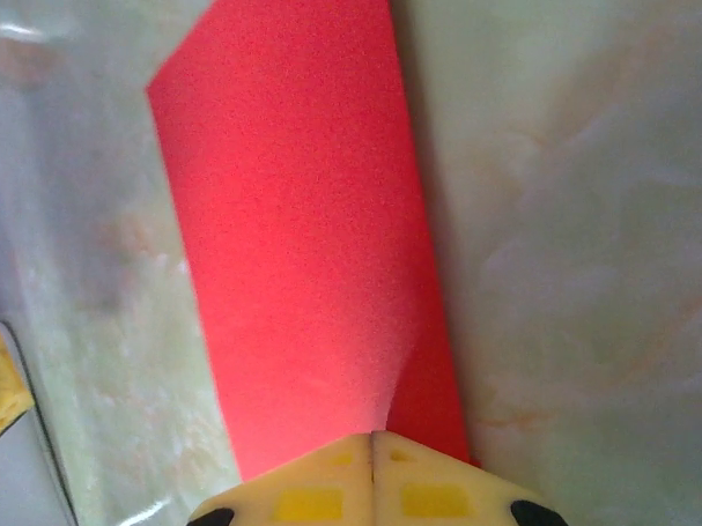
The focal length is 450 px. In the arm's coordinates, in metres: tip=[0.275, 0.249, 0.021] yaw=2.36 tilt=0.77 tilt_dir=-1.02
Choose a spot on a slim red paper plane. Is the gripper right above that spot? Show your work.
Slim red paper plane: pixel (279, 103)
Where the gripper would land: (398, 435)
Offset right in the image ~ -0.030 m
Offset up in the image ~ 0.072 m
Image right, in the arm's axes = (cos(yaw), sin(yaw)) = (cos(2.36), sin(2.36)) = (-0.710, 0.704)
Image up, in the arm's axes = (-sin(yaw), cos(yaw)) = (-0.704, -0.710)
Move = offset right * image right + offset up * image up = -0.030 * (-0.710, 0.704) + 0.072 * (-0.704, -0.710) = (-0.029, -0.072) m
Target = tip + move = (0.275, 0.249) + (-0.029, -0.072) = (0.246, 0.177) m
Length of the move = sqrt((-0.029)**2 + (-0.072)**2) = 0.078 m
Lined up (within 0.02 m)? 0.078 >= 0.02, so no
